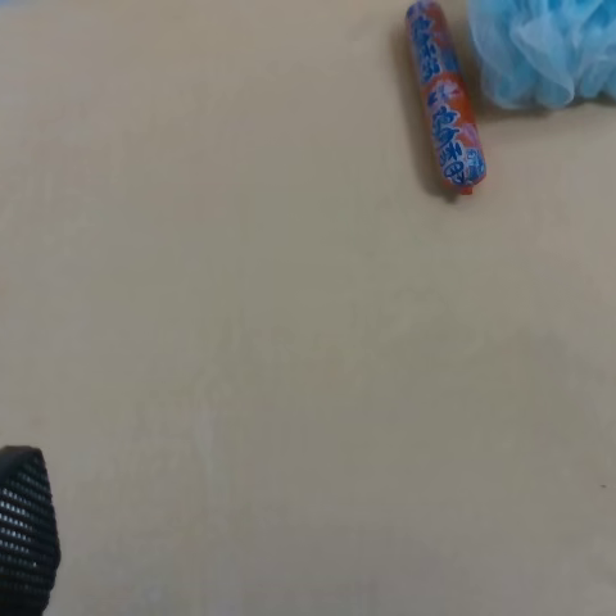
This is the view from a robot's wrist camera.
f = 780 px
(1) You're trying to reach the stick. Move left or right?
Solution: right
(2) Figure out the distance from the fingertips to the pouf. Report lengths in m.
Solution: 0.40
(3) The stick — depth? Report lengths in m.
Solution: 0.48
